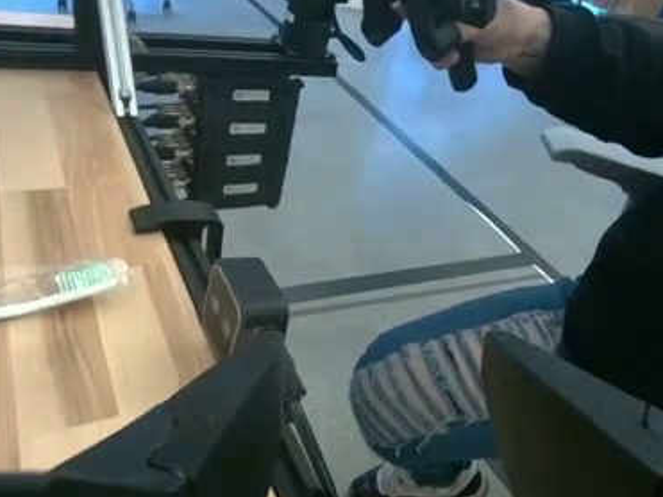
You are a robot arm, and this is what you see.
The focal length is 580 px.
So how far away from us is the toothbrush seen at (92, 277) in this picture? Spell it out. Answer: thirty-four centimetres
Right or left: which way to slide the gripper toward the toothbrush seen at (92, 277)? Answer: left
